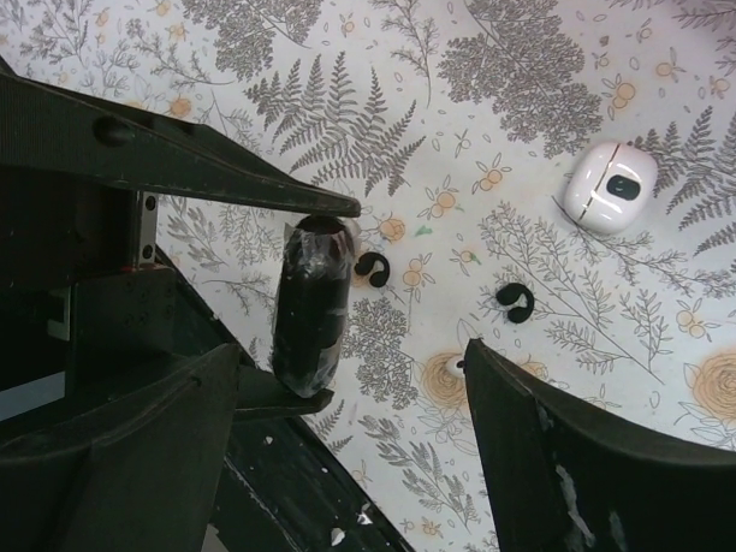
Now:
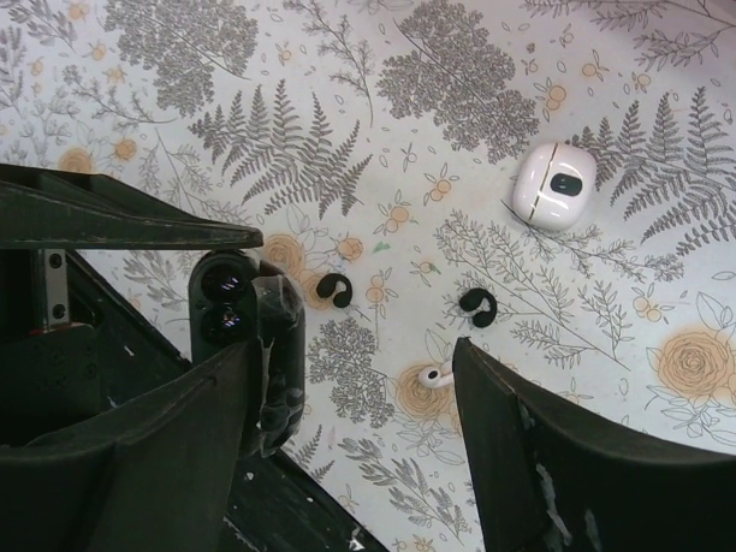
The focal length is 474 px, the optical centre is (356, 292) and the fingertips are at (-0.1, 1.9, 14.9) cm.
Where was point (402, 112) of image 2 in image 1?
[461, 96]
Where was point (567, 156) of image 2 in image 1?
[627, 158]
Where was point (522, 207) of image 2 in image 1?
[573, 206]
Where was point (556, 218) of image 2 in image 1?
[607, 221]
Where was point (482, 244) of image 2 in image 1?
[527, 239]
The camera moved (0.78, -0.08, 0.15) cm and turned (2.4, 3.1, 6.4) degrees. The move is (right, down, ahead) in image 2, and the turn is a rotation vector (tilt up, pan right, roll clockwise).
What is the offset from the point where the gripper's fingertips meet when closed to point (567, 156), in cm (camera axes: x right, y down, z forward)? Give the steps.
In image 1: (627, 158)
Lens distortion: small
With the camera's turn undone = (627, 158) rotated by (-2.4, -3.1, -6.4) degrees = (576, 156)
Parallax in x = 576 − 567 = 9 px, too small to triangulate
Depth by eye ≈ 29.2 cm
Right of the camera = (x − centre x) × depth ÷ focal length = (567 − 356) × 29.2 ÷ 474 = 13.0 cm
Down from the camera = (y − centre y) × depth ÷ focal length = (156 − 292) × 29.2 ÷ 474 = -8.4 cm
From the fingertips = (right, down, depth) − fingertips = (13.0, -8.4, 29.2) − (-0.1, 1.9, 14.9) = (13.1, -10.3, 14.3) cm
Would the fingertips close on that exact spot? no
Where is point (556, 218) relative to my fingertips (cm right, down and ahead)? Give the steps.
In image 1: (607, 221)
Lens distortion: small, but there's too little parallax to triangulate reliably
Depth by eye ≈ 29.6 cm
Right of the camera = (x − centre x) × depth ÷ focal length = (556 − 356) × 29.6 ÷ 474 = 12.5 cm
Down from the camera = (y − centre y) × depth ÷ focal length = (218 − 292) × 29.6 ÷ 474 = -4.6 cm
From the fingertips = (right, down, depth) − fingertips = (12.5, -4.6, 29.6) − (-0.1, 1.9, 14.9) = (12.6, -6.5, 14.7) cm
Would the fingertips close on that exact spot? no
